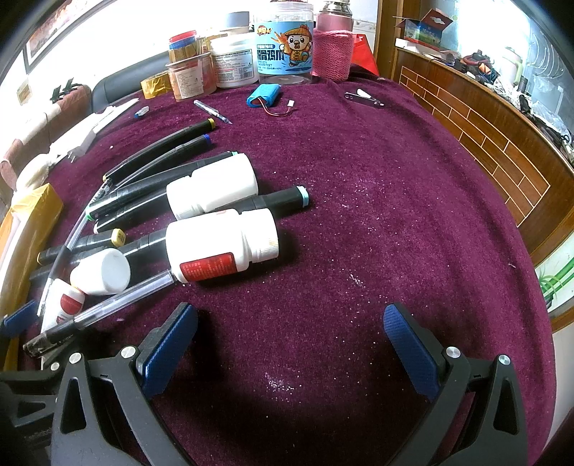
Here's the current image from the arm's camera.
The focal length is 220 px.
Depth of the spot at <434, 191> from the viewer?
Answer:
16.5 cm
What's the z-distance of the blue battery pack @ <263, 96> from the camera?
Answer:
24.3 cm
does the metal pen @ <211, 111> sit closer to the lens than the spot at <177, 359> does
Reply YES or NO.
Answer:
NO
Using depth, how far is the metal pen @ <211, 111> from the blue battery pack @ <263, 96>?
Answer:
7.3 cm
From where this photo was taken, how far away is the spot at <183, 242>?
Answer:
9.8 cm
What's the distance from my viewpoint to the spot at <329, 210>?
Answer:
15.2 cm
